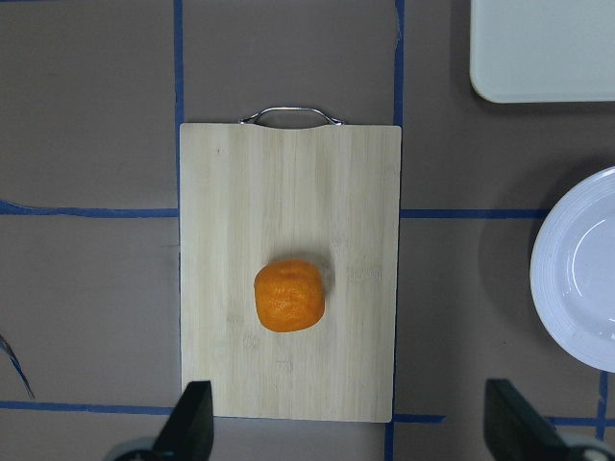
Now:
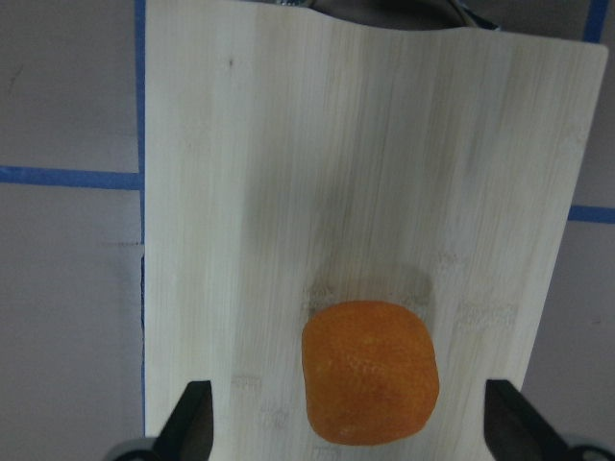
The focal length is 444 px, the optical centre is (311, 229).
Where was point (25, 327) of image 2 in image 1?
[119, 294]
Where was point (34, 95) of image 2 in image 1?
[130, 176]
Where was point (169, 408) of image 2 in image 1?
[191, 329]
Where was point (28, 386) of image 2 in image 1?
[118, 330]
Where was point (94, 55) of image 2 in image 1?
[157, 156]
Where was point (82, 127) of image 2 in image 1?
[151, 188]
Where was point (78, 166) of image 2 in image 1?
[148, 207]
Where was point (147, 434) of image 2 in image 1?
[180, 346]
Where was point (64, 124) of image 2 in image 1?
[143, 188]
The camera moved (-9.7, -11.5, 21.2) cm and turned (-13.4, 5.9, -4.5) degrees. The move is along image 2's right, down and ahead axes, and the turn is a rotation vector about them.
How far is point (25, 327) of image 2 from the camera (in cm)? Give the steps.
In image 1: (119, 294)
Lens distortion: small
With the camera's turn undone = (119, 294) rotated by (13.4, -5.9, 4.5) degrees = (62, 172)
Parallax in y = 172 - 327 = -155 px
Pixels from centre = 172 - 229 = -57 px
Depth = (focal length * move down - pixels from centre * move ahead) / parallax = (444 * (-11.5) - (-57) * 21.2) / (-155) = (-5106 - (-1208.4)) / (-155) = -3897.6 / (-155) = 25.1 cm
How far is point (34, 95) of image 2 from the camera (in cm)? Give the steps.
In image 1: (130, 176)
Lens distortion: small
With the camera's turn undone = (130, 176) rotated by (13.4, -5.9, 4.5) degrees = (70, 42)
Parallax in y = 42 - 95 = -53 px
Pixels from centre = 42 - 229 = -187 px
Depth = (focal length * move down - pixels from centre * move ahead) / parallax = (444 * (-11.5) - (-187) * 21.2) / (-53) = (-5106 - (-3964.4)) / (-53) = -1141.6 / (-53) = 21.5 cm
